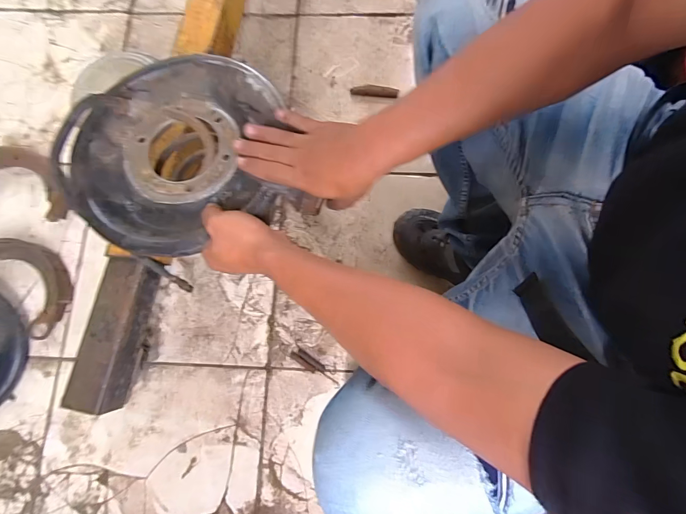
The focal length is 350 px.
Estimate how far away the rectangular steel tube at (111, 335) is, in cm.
54.0
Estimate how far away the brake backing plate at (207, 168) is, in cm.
42.4
